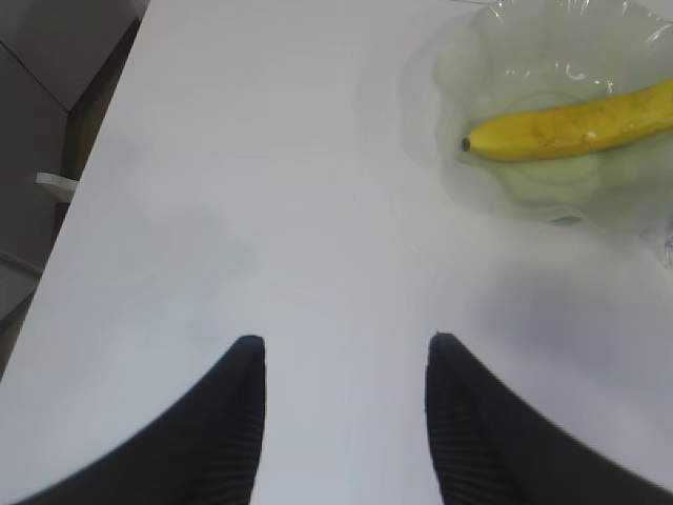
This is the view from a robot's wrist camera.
The plate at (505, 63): still ahead of the fingertips after they advance 600 mm in the direction they face? (Y/N)

N.

What's the left-right and up-down distance between where the gripper is pointing and the plate?

140 mm to the right and 50 mm up.

In gripper-forward terms, how far away is the banana from the tips?

Roughly 306 mm.

Where is the banana vertically relative to where my hand is pointing, in the wrist camera image?

Should be 7 mm up.

The banana is on the left or the right of the end effector?

For the banana, it's right.

